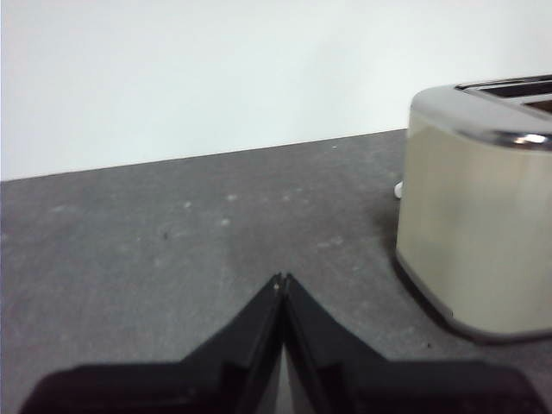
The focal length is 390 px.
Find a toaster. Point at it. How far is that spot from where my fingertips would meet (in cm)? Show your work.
Where the fingertips would meet: at (285, 301), depth ~ 12.3 cm
Toaster: at (474, 236), depth ~ 27.8 cm
Ahead = object depth - fingertip depth = 27.8 - 12.3 = 15.5 cm
Right of the fingertips ~ 13.5 cm
Down from the fingertips ~ -0.9 cm
Straight-line distance = sqrt(ahead**2 + right**2 + down**2) = sqrt(15.5**2 + 13.5**2 + (-0.9)**2) = 20.6 cm
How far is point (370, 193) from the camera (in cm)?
57.2
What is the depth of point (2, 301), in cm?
40.4
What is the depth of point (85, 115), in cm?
67.2
